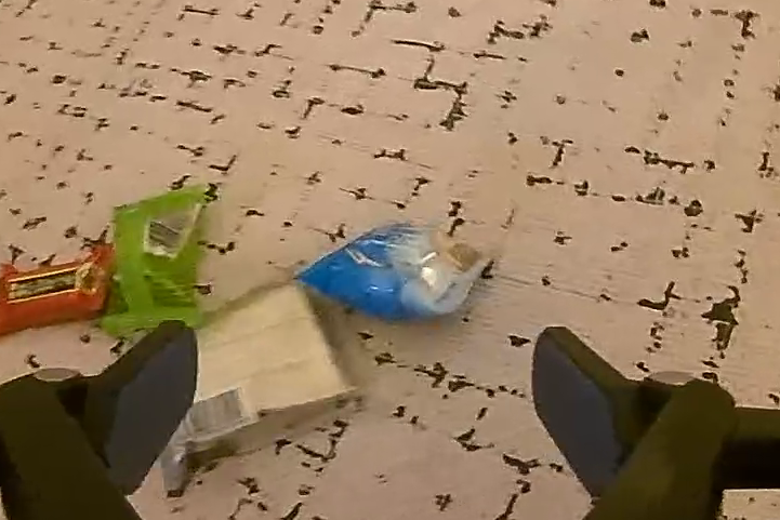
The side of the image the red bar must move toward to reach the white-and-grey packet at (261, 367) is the right.
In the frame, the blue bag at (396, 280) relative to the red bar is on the right.
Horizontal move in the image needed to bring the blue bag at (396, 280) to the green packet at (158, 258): left.
